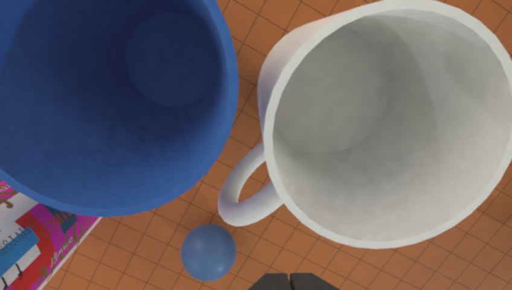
left or right from the jaws to the ball - Left.
axial distance tip to the can - 5.0 centimetres.
fingertip-to-mug at (380, 124) distance - 15.0 centimetres.
left/right shift for the can - 10.0 centimetres to the left.
EE-frame vertical error the cup at (113, 100) - 2.8 centimetres up.
